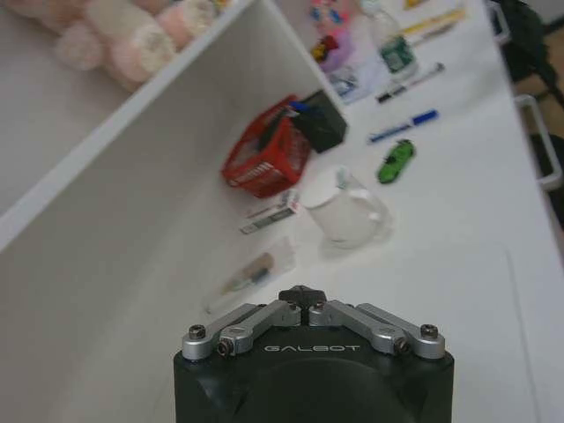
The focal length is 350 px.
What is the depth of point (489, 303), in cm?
32.4
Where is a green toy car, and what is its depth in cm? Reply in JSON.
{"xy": [402, 153], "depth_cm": 55.7}
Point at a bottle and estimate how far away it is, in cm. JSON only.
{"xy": [389, 39], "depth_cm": 72.6}
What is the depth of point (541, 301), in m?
0.305
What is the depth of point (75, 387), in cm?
49.8
